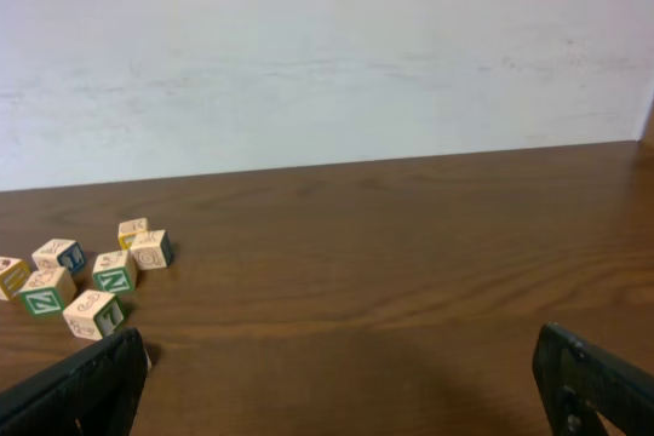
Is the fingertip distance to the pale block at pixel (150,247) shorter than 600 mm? Yep
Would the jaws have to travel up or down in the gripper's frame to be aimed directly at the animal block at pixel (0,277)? Down
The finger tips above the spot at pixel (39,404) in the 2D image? Yep
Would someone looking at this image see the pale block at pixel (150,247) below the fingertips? Nope
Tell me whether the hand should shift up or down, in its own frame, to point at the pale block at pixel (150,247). Down
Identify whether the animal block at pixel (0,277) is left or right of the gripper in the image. Left
